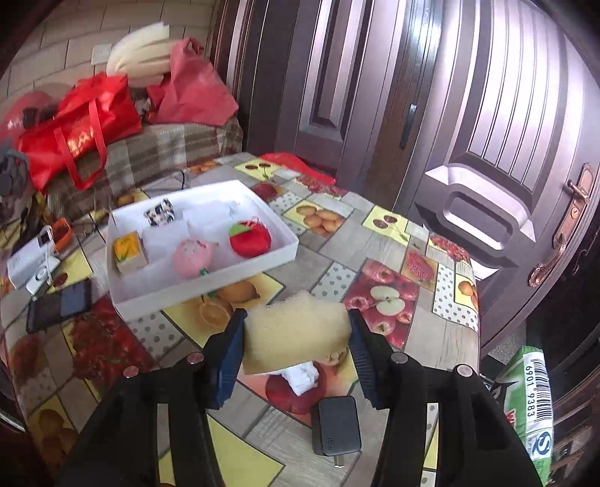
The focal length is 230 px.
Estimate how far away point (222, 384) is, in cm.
6.7
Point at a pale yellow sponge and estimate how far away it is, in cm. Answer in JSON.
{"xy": [296, 330], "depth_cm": 11.6}
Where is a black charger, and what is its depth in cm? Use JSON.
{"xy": [336, 425], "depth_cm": 17.9}
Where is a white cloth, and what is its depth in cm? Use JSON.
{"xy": [302, 377], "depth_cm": 22.5}
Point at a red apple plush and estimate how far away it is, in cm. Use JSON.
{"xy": [250, 240], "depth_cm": 35.9}
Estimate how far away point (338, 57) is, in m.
0.62
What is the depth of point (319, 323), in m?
0.12
